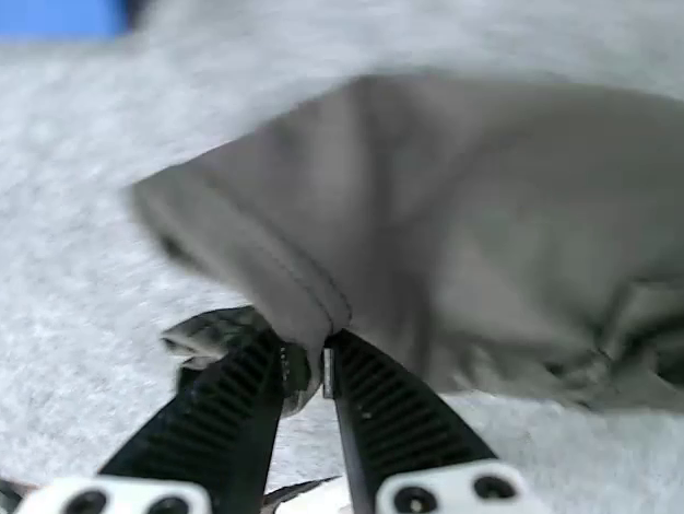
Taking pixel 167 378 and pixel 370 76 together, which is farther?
pixel 167 378

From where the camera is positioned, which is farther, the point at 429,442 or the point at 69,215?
the point at 69,215

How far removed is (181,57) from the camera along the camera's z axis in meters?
0.175

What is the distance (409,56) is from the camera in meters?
0.176

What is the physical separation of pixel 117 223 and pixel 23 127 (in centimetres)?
4.9

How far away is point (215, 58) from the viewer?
0.176m

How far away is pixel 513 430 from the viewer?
0.862ft

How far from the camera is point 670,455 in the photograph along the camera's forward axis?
0.899ft

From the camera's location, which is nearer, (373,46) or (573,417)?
(373,46)

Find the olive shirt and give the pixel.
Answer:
(484, 246)

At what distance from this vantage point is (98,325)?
229mm

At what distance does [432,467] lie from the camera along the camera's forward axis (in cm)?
8.0

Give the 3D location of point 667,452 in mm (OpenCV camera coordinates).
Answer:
(175, 105, 273)

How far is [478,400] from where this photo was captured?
25.3 centimetres

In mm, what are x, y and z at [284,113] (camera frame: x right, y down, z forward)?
(-21, -52, 180)

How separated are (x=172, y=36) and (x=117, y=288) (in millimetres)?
110

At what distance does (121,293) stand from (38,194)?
0.053 metres

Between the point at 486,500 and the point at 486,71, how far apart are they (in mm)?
148
